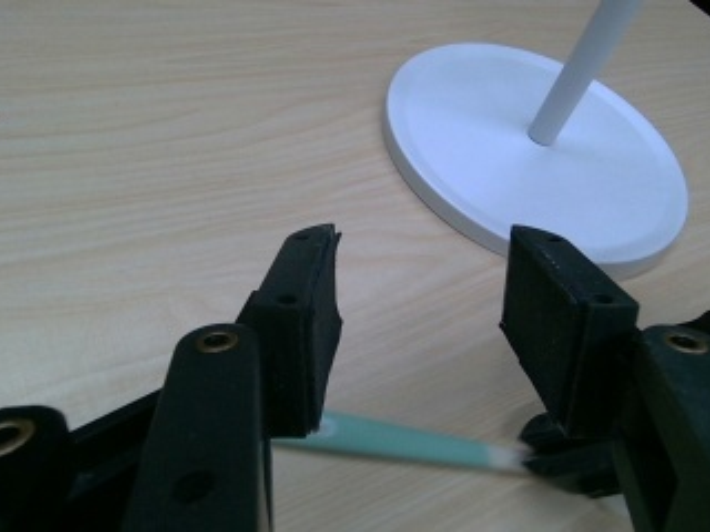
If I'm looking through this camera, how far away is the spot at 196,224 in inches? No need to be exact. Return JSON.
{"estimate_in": 9}

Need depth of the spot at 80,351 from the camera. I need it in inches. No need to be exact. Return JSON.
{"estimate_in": 8}

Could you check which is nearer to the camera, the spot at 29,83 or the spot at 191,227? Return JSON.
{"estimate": "spot at 191,227"}

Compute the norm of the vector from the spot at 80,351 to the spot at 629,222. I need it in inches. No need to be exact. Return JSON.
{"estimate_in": 11}

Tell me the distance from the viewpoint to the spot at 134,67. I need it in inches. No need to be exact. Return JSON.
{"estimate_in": 12}

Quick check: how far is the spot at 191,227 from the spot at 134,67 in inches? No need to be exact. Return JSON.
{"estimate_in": 5}

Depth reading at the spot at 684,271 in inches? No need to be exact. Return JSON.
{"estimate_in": 11}

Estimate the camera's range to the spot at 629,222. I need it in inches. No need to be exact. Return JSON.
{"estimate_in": 11}

